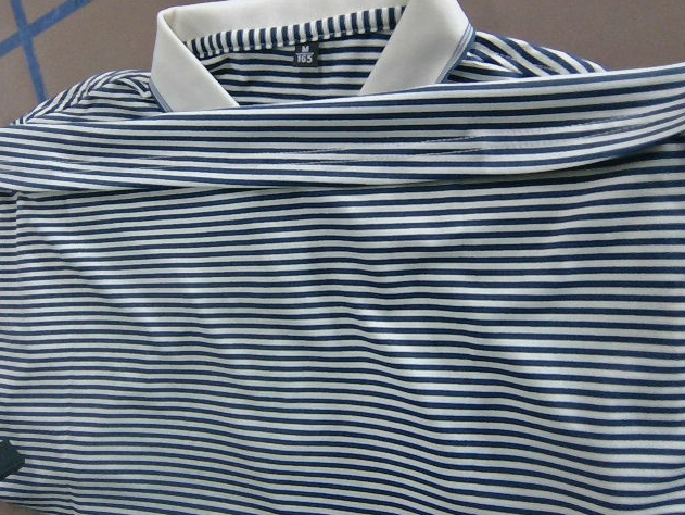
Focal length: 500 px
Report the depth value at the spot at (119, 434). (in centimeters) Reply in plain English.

The distance between the lens and the spot at (119, 434) is 38.2cm.

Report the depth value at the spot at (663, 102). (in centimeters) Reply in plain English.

The distance between the lens and the spot at (663, 102) is 25.4cm.

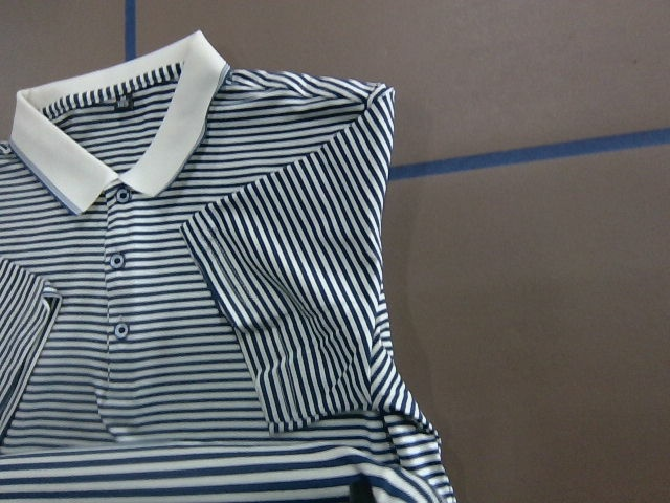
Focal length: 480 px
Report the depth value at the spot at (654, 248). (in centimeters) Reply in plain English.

The distance between the lens and the spot at (654, 248) is 29.1cm.

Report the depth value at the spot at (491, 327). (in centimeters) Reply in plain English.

The distance between the lens and the spot at (491, 327) is 30.2cm.

